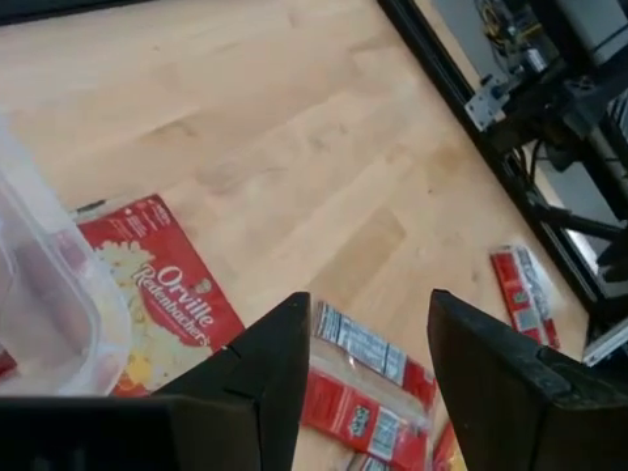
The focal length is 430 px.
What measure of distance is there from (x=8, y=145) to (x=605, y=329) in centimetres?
85.0

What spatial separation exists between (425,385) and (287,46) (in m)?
0.408

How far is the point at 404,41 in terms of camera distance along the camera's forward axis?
2.218ft

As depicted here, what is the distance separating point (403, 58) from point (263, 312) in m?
0.483

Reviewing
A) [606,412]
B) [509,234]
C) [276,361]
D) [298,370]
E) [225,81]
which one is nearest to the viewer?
[606,412]

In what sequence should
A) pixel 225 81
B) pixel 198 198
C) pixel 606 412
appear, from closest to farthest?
pixel 606 412
pixel 198 198
pixel 225 81

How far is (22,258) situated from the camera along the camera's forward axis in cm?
16.0

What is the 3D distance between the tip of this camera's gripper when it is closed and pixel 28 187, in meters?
0.134

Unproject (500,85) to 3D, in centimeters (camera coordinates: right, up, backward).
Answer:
(34.4, 27.6, -76.6)

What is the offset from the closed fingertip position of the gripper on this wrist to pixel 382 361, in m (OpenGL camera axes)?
(0.051, -0.101, -0.295)

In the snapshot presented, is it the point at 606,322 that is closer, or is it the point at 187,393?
the point at 187,393

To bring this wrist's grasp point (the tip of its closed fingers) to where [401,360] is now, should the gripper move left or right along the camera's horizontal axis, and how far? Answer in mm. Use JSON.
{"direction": "right", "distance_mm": 72}

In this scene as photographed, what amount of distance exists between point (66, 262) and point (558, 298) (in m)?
0.731

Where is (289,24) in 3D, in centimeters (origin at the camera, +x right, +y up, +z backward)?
(-2.9, 25.7, -51.7)

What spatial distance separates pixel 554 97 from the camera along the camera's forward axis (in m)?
0.611

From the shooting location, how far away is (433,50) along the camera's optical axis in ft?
2.281

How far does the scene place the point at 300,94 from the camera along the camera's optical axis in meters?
0.485

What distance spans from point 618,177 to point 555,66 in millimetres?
291

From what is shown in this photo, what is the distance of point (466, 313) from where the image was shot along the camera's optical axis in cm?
8.6

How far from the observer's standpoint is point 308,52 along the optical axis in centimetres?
52.0

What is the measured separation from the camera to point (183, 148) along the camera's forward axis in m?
0.372

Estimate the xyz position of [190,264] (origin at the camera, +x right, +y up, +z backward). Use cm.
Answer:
(-9.3, -2.2, -32.4)

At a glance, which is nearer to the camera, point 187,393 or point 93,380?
point 187,393

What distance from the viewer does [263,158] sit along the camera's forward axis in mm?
421

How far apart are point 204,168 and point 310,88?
0.190m

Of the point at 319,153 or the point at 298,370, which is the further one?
the point at 319,153

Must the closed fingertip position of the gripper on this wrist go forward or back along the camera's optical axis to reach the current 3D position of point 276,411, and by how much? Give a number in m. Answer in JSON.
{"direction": "back", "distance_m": 0.040}
